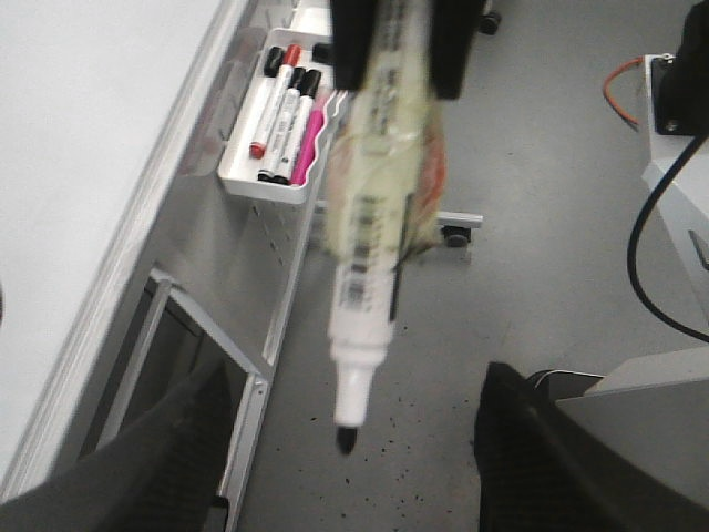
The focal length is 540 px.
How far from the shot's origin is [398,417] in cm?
103.5

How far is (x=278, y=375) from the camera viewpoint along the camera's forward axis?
1.097 metres

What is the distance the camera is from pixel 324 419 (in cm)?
104.6

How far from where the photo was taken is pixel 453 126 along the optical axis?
1.371 metres

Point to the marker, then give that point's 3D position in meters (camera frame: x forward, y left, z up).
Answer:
(366, 276), at (0.116, -0.002, -0.007)

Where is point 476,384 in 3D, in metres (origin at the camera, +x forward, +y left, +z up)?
(1.052, -0.234, -0.269)

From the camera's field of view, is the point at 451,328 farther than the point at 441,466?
Yes

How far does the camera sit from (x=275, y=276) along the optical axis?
0.701m

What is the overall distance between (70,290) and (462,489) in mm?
857

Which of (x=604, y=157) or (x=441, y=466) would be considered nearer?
(x=441, y=466)

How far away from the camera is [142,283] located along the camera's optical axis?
358 millimetres

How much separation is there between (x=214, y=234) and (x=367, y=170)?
0.408m

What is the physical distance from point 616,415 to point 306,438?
0.564 meters

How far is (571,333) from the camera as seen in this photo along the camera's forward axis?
3.575ft

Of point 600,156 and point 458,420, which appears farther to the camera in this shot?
point 600,156

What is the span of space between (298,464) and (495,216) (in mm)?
669

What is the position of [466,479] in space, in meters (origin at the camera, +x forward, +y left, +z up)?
(0.971, -0.197, -0.415)

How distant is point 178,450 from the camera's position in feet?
0.274
